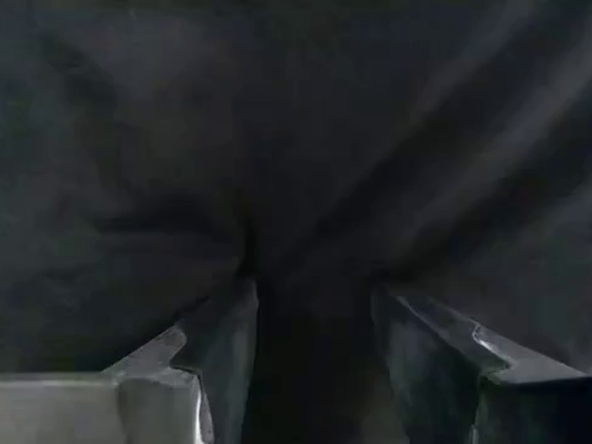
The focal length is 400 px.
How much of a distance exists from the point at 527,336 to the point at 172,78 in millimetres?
133

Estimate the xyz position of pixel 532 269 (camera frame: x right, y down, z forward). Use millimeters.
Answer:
(74, 15, 128)

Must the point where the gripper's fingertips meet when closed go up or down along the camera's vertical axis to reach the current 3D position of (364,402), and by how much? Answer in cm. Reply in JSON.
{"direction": "down", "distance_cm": 3.3}

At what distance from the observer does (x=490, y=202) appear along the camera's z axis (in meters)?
0.120

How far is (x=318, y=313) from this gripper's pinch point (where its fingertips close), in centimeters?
0.8

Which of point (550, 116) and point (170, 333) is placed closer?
point (170, 333)

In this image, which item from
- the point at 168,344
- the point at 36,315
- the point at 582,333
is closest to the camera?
the point at 168,344

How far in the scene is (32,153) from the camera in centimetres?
9.6

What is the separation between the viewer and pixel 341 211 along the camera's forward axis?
111 millimetres

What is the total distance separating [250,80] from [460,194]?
6.7cm

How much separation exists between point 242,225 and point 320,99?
3.9cm

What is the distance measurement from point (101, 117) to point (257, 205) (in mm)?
46

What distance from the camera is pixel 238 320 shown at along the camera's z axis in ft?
0.266

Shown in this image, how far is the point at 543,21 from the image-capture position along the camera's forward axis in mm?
107

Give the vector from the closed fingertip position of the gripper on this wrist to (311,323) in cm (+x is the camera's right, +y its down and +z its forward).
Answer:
(0.0, 0.9, 0.4)

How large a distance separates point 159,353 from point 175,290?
0.044 m

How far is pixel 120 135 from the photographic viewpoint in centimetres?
10.1

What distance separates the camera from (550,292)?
13.0 cm

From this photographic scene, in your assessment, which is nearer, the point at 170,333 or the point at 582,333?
the point at 170,333

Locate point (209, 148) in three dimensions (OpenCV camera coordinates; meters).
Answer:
(-0.023, -0.019, 0.105)

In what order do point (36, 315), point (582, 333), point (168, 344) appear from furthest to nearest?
point (582, 333), point (36, 315), point (168, 344)

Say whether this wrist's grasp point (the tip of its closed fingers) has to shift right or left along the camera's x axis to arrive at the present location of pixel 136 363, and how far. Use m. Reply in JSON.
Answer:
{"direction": "left", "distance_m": 0.029}

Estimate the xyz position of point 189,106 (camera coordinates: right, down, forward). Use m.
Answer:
(-0.028, -0.030, 0.103)

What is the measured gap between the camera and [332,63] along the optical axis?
10.5cm

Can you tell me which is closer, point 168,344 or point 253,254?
point 168,344

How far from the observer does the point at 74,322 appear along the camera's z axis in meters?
0.098
